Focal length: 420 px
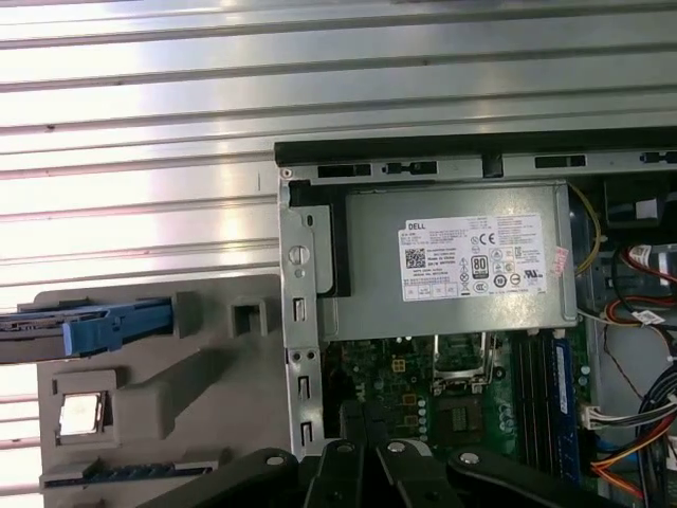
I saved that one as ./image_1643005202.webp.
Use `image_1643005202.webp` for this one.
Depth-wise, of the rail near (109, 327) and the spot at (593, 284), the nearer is the rail near (109, 327).
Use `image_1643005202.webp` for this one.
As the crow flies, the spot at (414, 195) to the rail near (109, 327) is 18.5 centimetres.
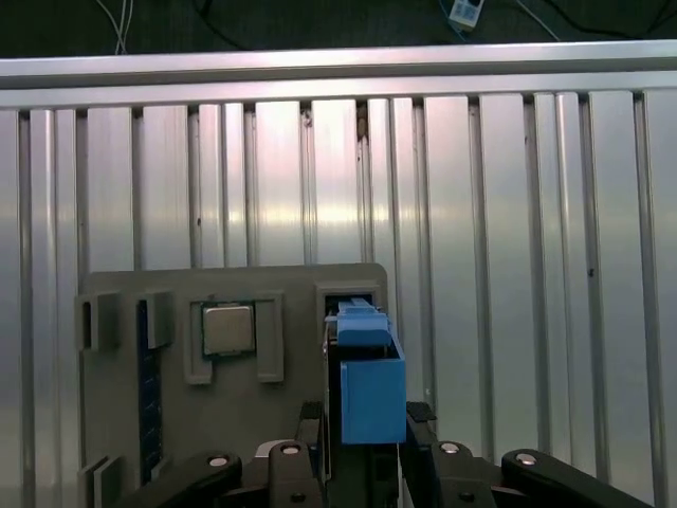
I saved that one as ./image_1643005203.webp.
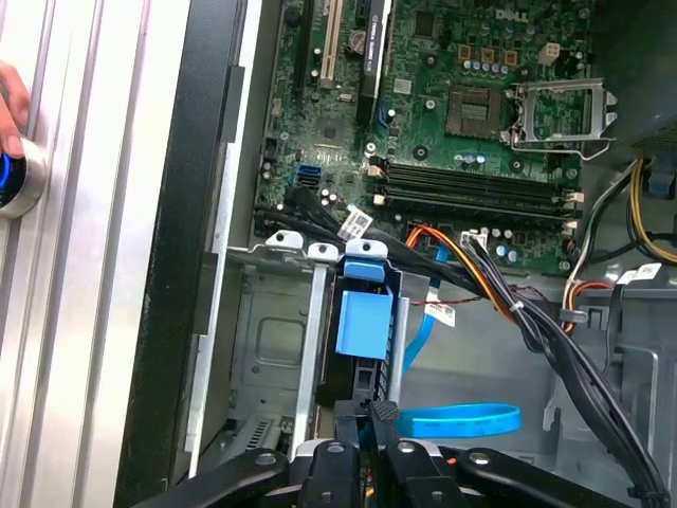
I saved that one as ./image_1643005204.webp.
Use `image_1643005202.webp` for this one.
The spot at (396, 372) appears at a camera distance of 35.0 centimetres.
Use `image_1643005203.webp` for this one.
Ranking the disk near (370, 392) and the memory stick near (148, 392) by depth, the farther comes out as the memory stick.
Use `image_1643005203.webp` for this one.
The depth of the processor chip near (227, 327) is 27.4 centimetres.
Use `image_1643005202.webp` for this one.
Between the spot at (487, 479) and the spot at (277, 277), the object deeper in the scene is the spot at (277, 277).
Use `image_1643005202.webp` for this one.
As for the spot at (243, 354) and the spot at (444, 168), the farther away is the spot at (243, 354).
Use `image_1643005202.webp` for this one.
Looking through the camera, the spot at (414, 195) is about 22.2 centimetres away.
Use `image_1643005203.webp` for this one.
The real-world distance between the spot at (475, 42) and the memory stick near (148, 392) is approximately 123.2 centimetres.
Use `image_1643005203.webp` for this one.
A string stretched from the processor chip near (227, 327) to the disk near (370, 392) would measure 16.3 centimetres.
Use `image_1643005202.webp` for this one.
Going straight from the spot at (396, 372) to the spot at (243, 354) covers 13.3 centimetres.
